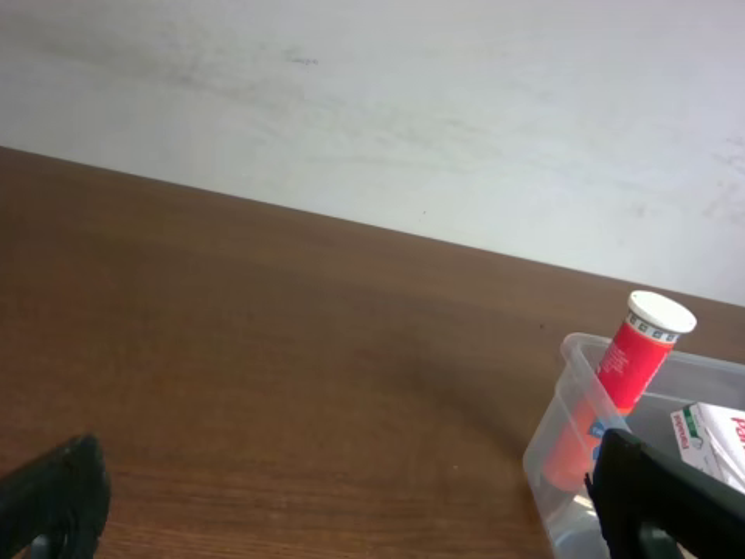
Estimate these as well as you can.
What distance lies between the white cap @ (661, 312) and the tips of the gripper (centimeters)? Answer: 23.9 centimeters
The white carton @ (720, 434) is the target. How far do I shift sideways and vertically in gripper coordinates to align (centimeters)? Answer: right: 22.4 centimeters, then down: 14.7 centimeters
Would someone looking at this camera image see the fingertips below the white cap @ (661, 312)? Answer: yes
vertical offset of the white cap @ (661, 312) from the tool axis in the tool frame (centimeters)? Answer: down: 6.1 centimeters
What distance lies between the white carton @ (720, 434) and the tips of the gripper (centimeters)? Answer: 31.4 centimeters
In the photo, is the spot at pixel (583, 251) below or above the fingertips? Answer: above
